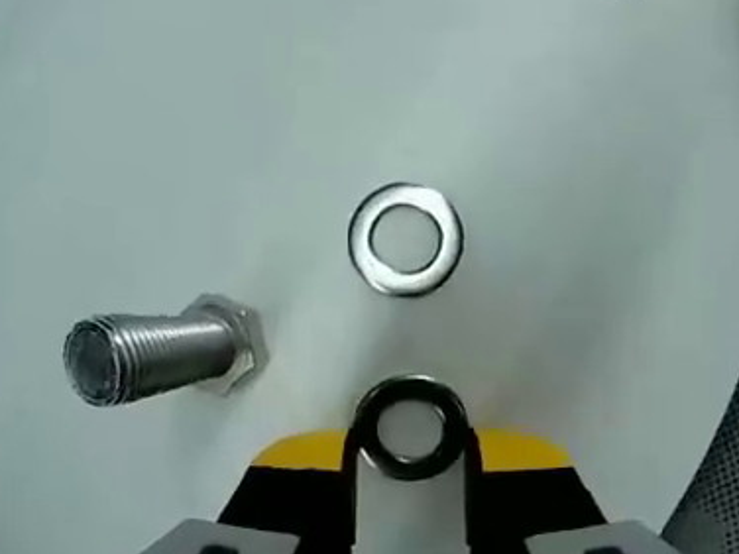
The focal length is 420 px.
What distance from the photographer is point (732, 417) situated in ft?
0.38

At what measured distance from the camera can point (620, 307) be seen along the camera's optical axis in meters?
0.12

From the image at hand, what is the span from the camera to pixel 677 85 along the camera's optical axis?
0.13 metres

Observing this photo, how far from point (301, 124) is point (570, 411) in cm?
13.7

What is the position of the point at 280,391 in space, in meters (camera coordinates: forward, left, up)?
(0.134, 0.030, -0.039)

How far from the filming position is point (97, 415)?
0.14m

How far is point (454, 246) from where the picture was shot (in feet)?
0.43

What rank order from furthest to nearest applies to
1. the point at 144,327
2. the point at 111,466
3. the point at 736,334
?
the point at 111,466, the point at 736,334, the point at 144,327

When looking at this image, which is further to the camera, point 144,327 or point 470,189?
point 470,189

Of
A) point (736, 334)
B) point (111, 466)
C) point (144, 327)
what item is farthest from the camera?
point (111, 466)

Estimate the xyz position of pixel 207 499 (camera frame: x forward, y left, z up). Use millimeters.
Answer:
(134, 63, -85)

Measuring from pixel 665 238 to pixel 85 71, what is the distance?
27.2 centimetres

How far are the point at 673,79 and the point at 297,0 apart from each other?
16.6 cm

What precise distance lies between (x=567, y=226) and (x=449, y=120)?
2.16 inches

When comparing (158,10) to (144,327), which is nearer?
(144,327)

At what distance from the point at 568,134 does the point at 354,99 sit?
7.9 centimetres

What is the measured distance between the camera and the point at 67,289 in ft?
0.48

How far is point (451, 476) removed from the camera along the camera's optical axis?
0.13 metres

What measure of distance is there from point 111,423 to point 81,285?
0.189ft

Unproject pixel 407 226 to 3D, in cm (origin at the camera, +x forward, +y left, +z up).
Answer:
(13.4, -1.2, 1.6)

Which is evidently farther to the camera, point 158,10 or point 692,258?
point 158,10

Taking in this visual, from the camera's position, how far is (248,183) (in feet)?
0.46

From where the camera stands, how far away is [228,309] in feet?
0.42
